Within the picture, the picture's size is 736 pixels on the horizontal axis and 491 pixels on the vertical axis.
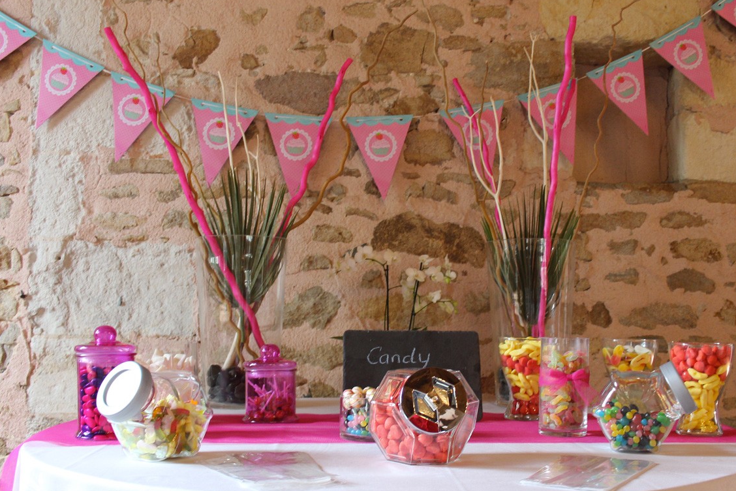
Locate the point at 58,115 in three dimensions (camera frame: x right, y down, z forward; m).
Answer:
(-0.99, -0.41, 2.28)

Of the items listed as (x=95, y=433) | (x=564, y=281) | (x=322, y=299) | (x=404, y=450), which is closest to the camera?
(x=404, y=450)

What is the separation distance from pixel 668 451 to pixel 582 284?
1.07m

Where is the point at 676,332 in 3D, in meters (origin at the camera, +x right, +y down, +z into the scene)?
(1.03, 0.29, 2.22)

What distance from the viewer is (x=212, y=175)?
87.9 inches

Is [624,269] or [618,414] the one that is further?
[624,269]

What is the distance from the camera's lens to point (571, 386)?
1.34m

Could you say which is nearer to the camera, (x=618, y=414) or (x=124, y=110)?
(x=618, y=414)

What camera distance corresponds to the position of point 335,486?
949 millimetres

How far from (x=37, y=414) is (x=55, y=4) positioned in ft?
4.28

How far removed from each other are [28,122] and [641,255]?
2035 millimetres

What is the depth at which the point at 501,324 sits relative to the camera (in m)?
1.71

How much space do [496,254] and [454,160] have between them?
0.64m

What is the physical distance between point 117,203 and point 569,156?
147 cm

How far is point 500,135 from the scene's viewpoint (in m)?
2.29

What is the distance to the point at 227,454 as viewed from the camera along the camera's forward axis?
1.18 m

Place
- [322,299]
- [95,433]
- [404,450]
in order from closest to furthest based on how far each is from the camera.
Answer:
[404,450]
[95,433]
[322,299]

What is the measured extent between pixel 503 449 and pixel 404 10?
1605 mm

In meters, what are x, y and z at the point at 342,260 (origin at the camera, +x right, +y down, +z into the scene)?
(-0.08, 0.05, 2.19)

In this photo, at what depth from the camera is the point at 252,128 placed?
2.28 meters

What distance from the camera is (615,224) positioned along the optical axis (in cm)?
224

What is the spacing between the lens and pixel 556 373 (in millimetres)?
1330
